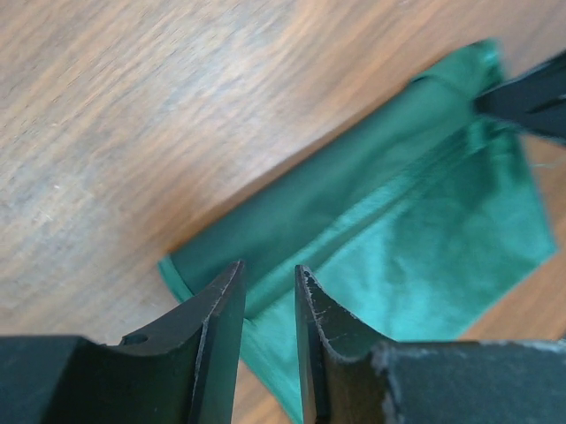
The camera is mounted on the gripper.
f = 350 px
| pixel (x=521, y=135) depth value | 251 mm |
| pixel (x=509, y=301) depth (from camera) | 285 mm |
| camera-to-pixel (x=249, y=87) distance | 186 mm |
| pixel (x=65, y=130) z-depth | 161 mm |
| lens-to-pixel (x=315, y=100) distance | 199 mm |
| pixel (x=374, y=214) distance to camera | 223 mm |
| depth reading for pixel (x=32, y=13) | 150 mm |
